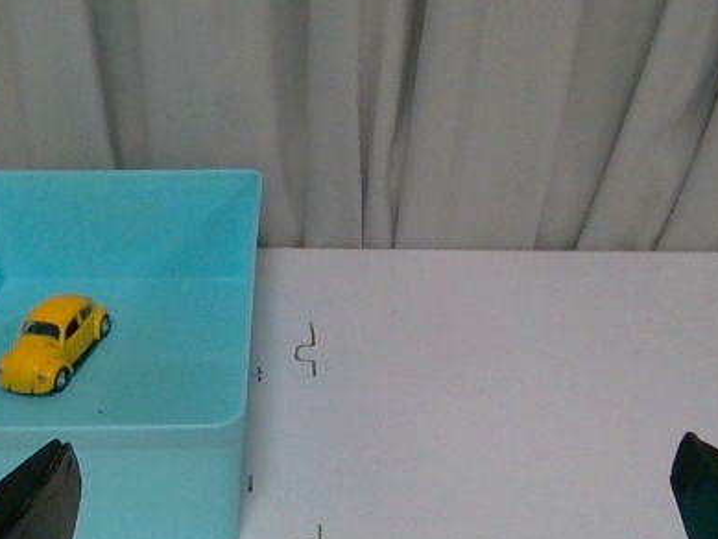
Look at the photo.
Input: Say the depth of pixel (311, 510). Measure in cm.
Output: The depth is 41.7 cm.
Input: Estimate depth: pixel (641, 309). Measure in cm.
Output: I'd say 66.5 cm.
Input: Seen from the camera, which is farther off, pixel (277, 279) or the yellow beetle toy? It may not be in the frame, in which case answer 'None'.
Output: That would be pixel (277, 279).
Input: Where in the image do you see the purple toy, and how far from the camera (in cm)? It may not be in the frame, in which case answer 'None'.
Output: None
